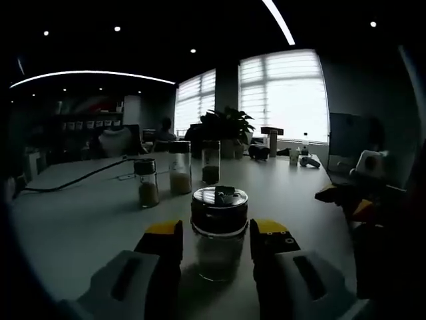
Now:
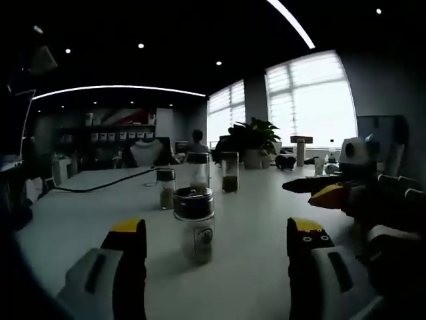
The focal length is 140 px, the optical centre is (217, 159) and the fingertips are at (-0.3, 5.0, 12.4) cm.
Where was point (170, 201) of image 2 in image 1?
[152, 198]
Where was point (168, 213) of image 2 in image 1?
[150, 212]
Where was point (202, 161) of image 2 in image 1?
[182, 149]
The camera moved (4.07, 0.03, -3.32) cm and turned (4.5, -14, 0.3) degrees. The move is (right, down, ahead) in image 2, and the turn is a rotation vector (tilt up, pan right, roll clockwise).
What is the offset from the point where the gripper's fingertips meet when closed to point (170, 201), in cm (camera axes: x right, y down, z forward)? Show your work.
Match in image 1: (152, 198)
Lens distortion: too large to triangulate
Depth ≈ 28.8 cm
Right of the camera ≈ -10.5 cm
Down from the camera ≈ 9.1 cm
From the fingertips = (right, down, depth) − fingertips = (-10.5, 9.1, 28.8) − (-0.3, 5.0, 12.4) = (-10.2, 4.1, 16.4) cm
Between the fingers? no
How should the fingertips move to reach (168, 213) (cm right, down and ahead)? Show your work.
Match in image 1: (150, 212)
Lens distortion: too large to triangulate
Depth ≈ 26.5 cm
Right of the camera ≈ -10.4 cm
Down from the camera ≈ 11.3 cm
From the fingertips = (right, down, depth) − fingertips = (-10.4, 11.3, 26.5) − (-0.3, 5.0, 12.4) = (-10.1, 6.3, 14.1) cm
Between the fingers? no
